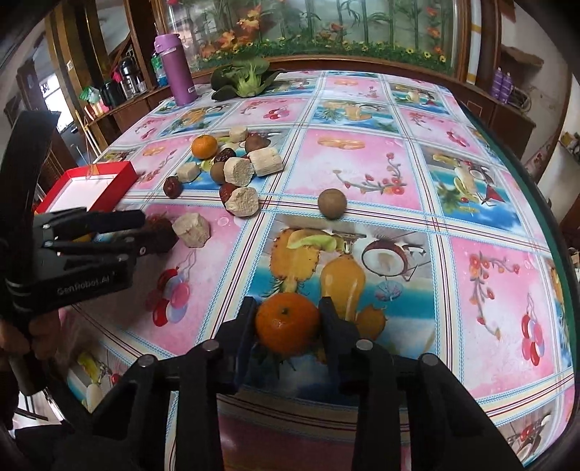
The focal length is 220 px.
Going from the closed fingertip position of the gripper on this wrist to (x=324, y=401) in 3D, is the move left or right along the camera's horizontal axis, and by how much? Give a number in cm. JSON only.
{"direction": "right", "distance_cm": 1.8}

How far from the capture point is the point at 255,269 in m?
0.148

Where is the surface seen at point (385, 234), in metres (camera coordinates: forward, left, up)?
(0.154, -0.073, 0.008)

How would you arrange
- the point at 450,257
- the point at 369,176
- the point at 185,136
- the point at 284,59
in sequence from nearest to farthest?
the point at 450,257
the point at 369,176
the point at 185,136
the point at 284,59

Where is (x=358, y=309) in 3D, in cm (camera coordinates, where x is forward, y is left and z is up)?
(12.4, -4.2, -3.8)

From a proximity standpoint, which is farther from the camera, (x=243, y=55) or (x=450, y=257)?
(x=243, y=55)

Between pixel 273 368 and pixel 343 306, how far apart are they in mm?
54

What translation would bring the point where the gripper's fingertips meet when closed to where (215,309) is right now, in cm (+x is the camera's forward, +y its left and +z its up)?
(0.3, 4.7, -0.5)

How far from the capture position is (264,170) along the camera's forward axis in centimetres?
19.6

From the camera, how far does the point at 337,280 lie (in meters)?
0.137

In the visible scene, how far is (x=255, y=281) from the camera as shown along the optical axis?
0.142 m

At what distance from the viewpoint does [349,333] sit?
0.284 ft

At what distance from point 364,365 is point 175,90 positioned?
64.3 centimetres

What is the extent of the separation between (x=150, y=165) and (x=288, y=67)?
1.114 meters

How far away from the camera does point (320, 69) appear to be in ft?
3.034

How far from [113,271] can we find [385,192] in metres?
0.209

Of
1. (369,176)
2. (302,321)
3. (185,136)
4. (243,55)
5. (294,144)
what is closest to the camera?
(302,321)

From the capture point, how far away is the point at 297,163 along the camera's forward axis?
21.5 cm

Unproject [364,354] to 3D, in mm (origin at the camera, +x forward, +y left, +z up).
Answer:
(71, -28, -40)

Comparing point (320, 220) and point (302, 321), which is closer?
point (302, 321)

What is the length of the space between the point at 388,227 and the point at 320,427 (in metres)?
0.142

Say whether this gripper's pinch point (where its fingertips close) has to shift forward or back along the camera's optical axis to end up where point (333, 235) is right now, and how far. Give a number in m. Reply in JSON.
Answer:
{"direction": "forward", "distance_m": 0.029}

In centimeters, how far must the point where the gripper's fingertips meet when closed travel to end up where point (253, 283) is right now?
2.9

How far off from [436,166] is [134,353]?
1.078 feet

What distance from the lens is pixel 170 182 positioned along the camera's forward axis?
0.203m

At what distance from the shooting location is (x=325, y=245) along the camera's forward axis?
154mm
